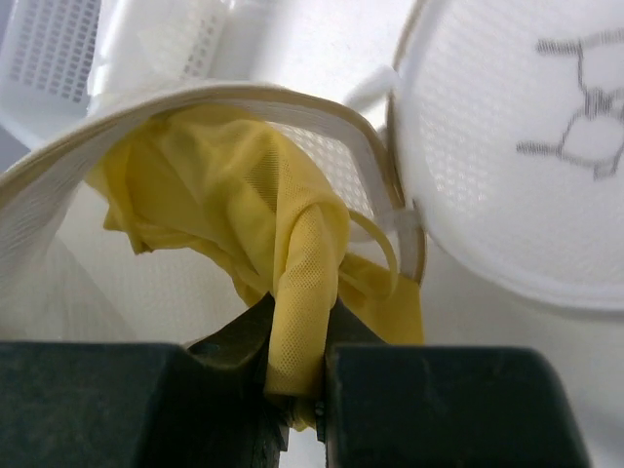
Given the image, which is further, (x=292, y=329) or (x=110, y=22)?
(x=110, y=22)

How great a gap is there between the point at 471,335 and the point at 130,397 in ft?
0.645

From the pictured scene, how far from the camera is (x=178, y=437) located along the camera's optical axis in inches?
1.32

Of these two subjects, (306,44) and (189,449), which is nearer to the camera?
(189,449)

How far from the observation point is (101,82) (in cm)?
27.1

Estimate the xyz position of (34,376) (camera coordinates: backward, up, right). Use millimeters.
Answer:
(-32, -12, -24)

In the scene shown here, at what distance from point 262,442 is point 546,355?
159mm

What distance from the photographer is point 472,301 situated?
201 millimetres

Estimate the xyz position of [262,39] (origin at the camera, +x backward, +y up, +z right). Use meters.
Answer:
(-0.336, 0.170, -0.050)

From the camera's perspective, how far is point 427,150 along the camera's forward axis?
21.6 centimetres

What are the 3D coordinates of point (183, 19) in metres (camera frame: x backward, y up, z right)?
(-0.313, 0.176, -0.112)

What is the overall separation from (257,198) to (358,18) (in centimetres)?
22.4

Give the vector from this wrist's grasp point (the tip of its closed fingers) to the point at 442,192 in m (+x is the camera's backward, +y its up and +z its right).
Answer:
(-0.061, 0.040, 0.073)

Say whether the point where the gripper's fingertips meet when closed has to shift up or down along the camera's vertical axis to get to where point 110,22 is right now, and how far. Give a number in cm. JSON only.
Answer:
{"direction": "up", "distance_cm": 16.6}

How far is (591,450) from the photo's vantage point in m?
0.163

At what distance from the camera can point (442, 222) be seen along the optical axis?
8.18 inches

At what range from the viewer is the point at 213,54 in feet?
1.193

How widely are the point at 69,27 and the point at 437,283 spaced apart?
22.80 inches

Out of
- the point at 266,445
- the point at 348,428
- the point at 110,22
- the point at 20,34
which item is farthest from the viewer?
the point at 20,34

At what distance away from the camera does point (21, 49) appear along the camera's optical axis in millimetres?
486

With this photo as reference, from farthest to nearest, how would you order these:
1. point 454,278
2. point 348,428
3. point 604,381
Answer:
point 454,278 > point 604,381 > point 348,428

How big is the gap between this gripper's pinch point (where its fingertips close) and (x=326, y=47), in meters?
0.212

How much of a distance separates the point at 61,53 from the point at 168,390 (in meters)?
0.635

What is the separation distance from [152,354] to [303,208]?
6.3 centimetres

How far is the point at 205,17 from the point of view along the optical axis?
0.335 meters

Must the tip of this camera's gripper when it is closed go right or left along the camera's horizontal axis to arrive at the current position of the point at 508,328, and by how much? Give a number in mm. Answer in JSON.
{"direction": "right", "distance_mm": 99}

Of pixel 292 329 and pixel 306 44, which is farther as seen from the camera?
pixel 306 44
